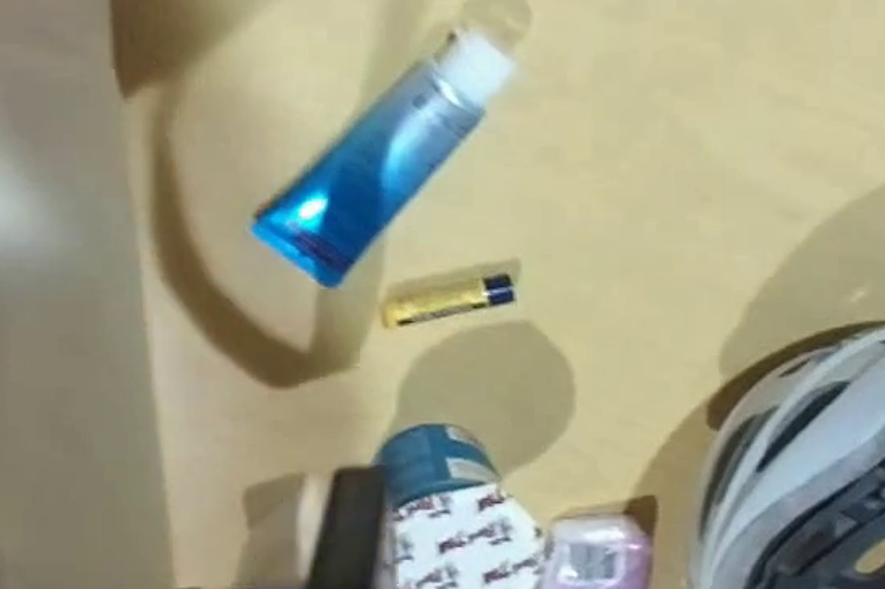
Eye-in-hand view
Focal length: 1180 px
| the blue tube at (380, 162)_width | 0.04 metres. |
| max dimension of the blue tube at (380, 162) | 0.14 metres. |
| the blue tube at (380, 162) range from camera | 0.56 metres. |
